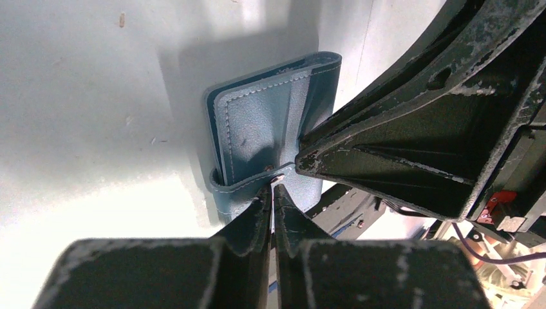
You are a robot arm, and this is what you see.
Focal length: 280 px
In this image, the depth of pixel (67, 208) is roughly 10.2 centimetres.
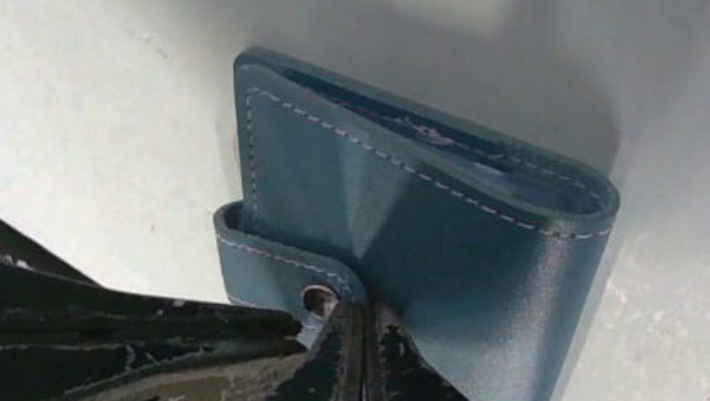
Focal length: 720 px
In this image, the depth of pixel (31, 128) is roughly 22.2 centimetres.
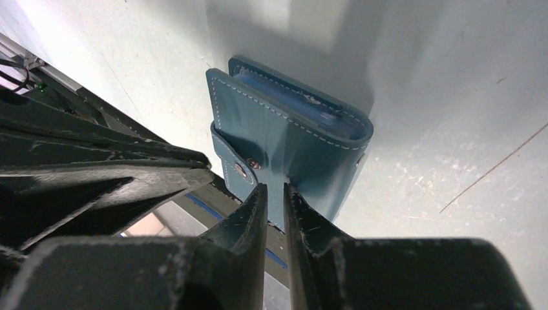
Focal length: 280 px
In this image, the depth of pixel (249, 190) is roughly 17.4 centimetres.
